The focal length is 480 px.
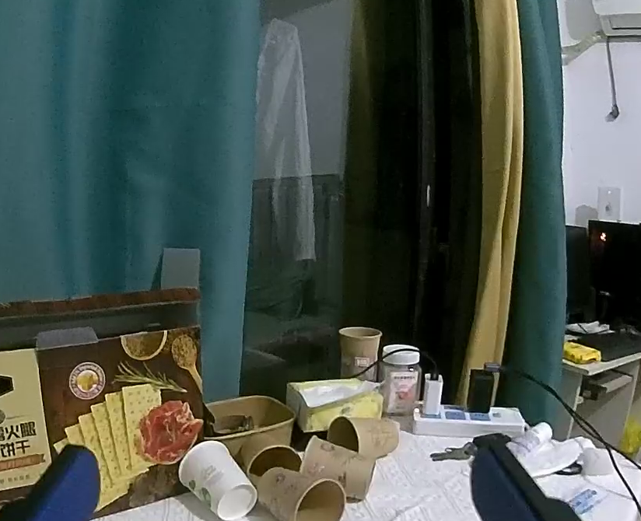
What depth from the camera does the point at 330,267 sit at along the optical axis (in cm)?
153.0

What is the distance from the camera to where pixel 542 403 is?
115.8 cm

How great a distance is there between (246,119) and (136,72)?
0.164 metres

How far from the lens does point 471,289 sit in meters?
1.215

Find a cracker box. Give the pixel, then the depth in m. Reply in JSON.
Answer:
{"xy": [56, 399], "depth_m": 0.423}

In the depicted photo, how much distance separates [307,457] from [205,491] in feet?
0.426

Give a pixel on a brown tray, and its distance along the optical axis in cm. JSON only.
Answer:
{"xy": [252, 407], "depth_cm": 72.4}

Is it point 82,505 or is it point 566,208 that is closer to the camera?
point 82,505

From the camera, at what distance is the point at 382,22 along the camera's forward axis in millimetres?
1416

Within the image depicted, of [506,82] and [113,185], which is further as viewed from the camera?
[506,82]

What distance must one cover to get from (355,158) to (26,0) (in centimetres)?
114.3

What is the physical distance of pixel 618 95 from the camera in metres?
1.916

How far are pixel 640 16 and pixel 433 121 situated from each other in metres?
1.481

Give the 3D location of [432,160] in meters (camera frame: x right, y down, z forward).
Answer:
(0.323, -0.290, 1.331)

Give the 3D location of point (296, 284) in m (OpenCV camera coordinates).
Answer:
(-0.079, 0.079, 1.595)

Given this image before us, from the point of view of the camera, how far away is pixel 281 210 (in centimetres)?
159.9

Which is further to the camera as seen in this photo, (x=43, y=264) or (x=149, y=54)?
(x=149, y=54)

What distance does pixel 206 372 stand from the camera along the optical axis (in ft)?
2.208

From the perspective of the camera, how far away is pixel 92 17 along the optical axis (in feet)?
1.746
